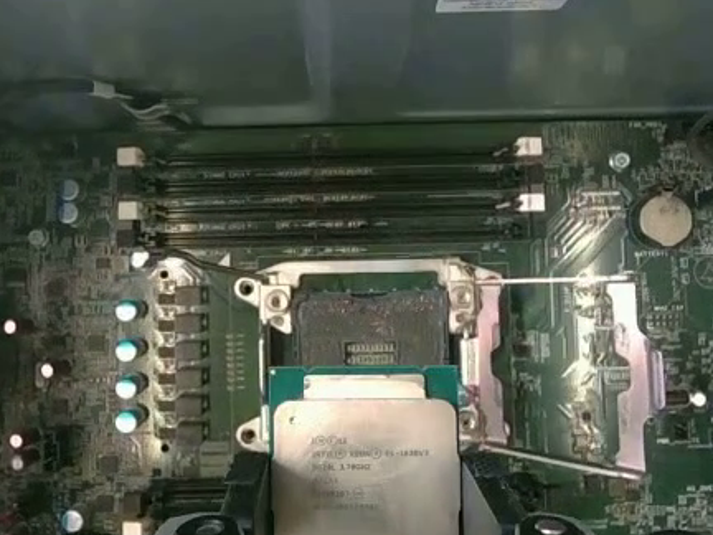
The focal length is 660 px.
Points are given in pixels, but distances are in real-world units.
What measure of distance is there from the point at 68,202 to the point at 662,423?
243mm

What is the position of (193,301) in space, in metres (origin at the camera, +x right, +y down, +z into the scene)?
(-0.062, 0.013, 0.247)

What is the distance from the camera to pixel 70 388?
0.825 ft

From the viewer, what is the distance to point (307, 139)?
0.839 ft

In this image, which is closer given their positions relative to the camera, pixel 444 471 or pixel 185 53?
pixel 444 471

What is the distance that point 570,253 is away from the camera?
0.258 m

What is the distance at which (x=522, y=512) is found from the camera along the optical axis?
0.126 m

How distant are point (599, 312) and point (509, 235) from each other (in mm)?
47

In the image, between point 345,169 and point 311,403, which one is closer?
point 311,403

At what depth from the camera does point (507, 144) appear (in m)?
0.255

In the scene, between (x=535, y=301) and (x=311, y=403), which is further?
(x=535, y=301)

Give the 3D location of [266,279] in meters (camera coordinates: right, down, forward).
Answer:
(-0.034, 0.005, 0.250)

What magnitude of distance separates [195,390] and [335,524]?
0.112 meters

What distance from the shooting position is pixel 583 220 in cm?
25.8

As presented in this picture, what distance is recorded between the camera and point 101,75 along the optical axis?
19.8 cm

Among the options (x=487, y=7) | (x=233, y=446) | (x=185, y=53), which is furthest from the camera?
(x=233, y=446)

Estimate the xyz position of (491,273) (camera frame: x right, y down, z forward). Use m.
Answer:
(0.052, 0.002, 0.256)

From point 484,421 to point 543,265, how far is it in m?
0.064

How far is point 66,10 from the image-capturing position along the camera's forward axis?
0.494ft

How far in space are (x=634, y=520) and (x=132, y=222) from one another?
0.220 m

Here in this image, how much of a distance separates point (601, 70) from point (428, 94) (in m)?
0.057

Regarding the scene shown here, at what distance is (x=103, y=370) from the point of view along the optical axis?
252mm

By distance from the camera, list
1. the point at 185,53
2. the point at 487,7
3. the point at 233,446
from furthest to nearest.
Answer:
the point at 233,446 → the point at 185,53 → the point at 487,7
